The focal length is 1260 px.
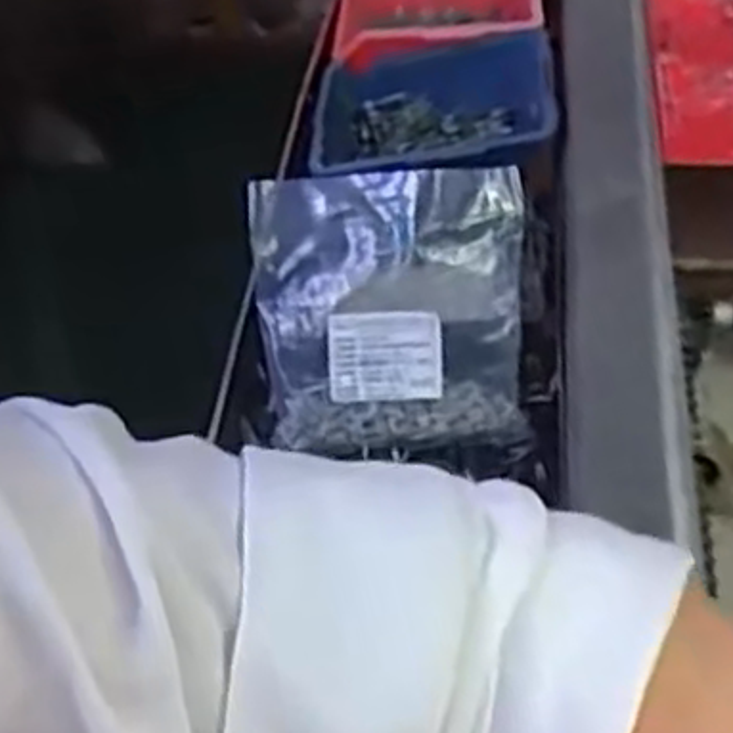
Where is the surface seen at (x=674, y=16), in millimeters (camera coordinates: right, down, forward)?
(207, -235, 834)

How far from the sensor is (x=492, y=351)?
0.576 m

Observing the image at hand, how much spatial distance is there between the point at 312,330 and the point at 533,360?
5.10 inches

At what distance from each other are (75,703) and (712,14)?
2.352ft

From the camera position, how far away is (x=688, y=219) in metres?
0.723

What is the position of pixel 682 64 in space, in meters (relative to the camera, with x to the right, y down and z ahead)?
(0.199, -0.190, 0.783)

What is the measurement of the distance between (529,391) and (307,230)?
138 millimetres

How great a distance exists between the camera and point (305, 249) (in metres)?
0.576

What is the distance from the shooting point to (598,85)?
70.0 centimetres

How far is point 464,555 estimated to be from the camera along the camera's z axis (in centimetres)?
29.6

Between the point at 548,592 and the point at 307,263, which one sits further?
the point at 307,263

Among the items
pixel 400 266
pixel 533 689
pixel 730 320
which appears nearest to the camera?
pixel 533 689

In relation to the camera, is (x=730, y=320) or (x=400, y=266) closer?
(x=400, y=266)

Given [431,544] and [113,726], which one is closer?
[113,726]

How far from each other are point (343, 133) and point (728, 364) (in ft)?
0.946

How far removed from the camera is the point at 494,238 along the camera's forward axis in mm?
568

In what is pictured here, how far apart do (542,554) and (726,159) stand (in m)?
0.458

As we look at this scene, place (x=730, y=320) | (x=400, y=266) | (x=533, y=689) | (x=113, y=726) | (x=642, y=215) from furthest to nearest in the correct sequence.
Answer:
(x=730, y=320)
(x=642, y=215)
(x=400, y=266)
(x=533, y=689)
(x=113, y=726)

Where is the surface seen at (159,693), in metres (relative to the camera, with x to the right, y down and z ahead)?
(-0.041, 0.065, 0.255)

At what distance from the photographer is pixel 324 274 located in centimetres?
57.8

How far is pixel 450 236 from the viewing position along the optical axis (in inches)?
22.29

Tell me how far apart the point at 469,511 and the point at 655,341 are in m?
0.293

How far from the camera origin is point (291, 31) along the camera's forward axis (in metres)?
2.700
